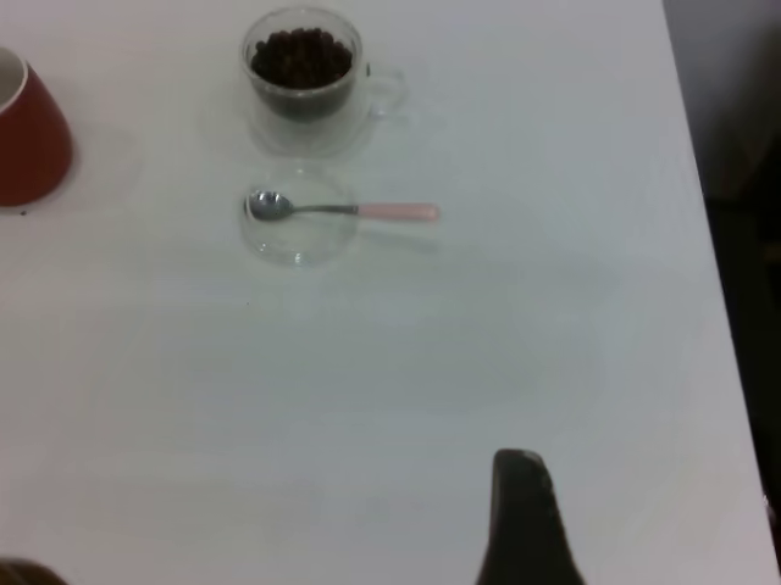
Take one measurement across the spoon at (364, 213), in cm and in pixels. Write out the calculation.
Actual size: about 14.0 cm
Edge pixels: (247, 204), (436, 219)
Size in pixels = sqrt((436 - 247)^2 + (219 - 204)^2) = 190 px
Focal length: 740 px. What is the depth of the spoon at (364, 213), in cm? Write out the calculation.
Depth = focal length * actual size / size in pixels = 740 * 14.0 / 190 = 54.5 cm
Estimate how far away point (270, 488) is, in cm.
45.4
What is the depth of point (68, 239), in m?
0.531
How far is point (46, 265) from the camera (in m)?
0.521
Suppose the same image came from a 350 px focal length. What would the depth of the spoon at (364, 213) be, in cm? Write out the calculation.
Depth = focal length * actual size / size in pixels = 350 * 14.0 / 190 = 25.8 cm
